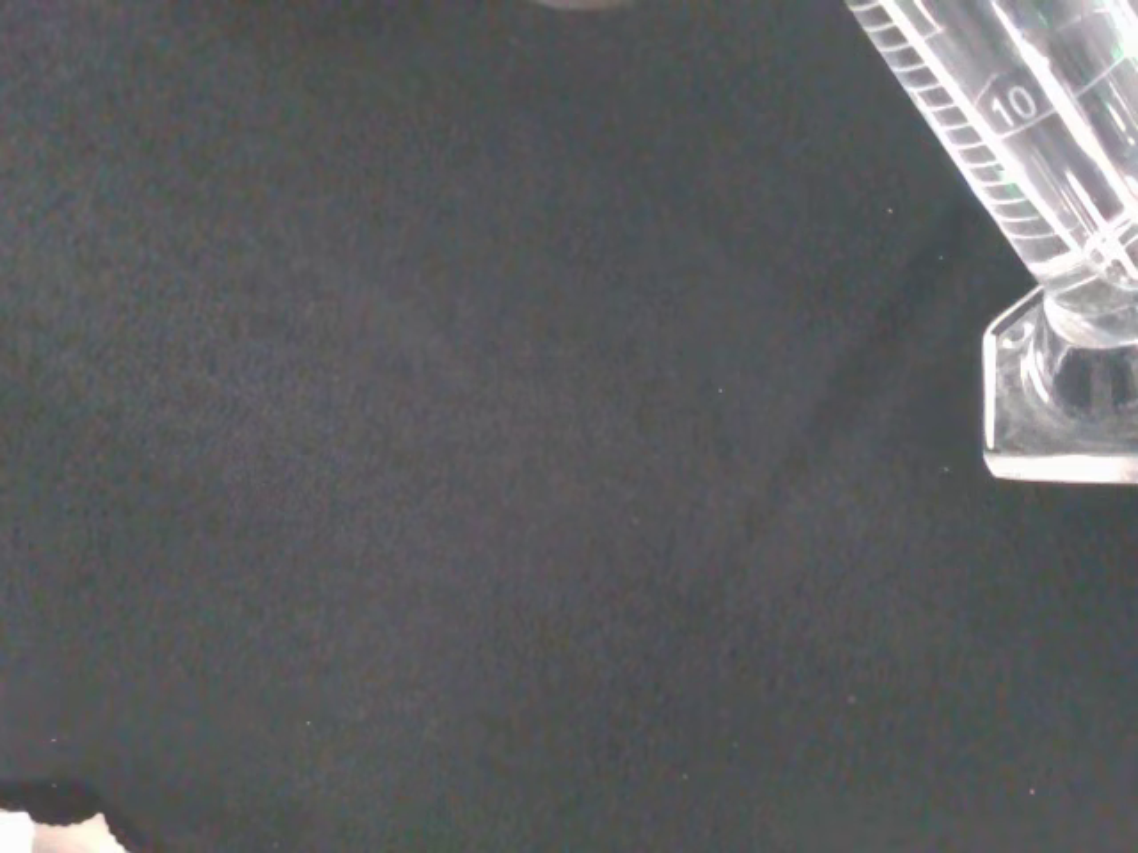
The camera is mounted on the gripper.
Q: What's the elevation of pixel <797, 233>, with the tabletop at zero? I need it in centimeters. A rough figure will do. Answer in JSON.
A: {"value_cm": 0}
